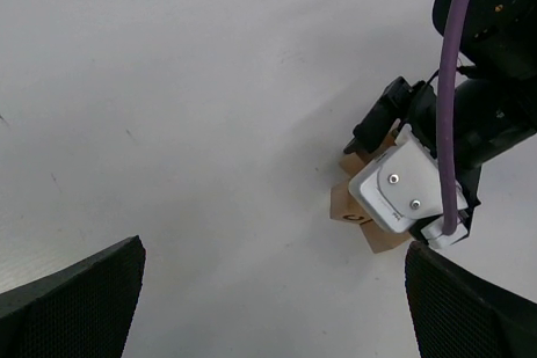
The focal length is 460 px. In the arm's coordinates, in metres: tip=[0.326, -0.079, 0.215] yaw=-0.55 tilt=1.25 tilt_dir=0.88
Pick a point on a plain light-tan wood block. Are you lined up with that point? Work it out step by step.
Plain light-tan wood block: at (382, 241)
Spot straight below the gripper: (173, 304)
Error right in the image ≈ 0.175 m
Error up in the image ≈ 0.063 m
Image right, in the arm's axes = (cos(yaw), sin(yaw)) = (cos(-0.55), sin(-0.55)) = (0.853, -0.523)
Image up, in the arm's axes = (-sin(yaw), cos(yaw)) = (0.523, 0.853)
Move = error right × image right + error up × image up = 0.175 × (0.853, -0.523) + 0.063 × (0.523, 0.853) = (0.182, -0.038) m
New position = tip + move = (0.326, -0.079) + (0.182, -0.038) = (0.508, -0.117) m
Length of the move = √(0.182² + (-0.038)²) = 0.186 m
Lined up (within 0.02 m)? 0.186 ≥ 0.02, so no
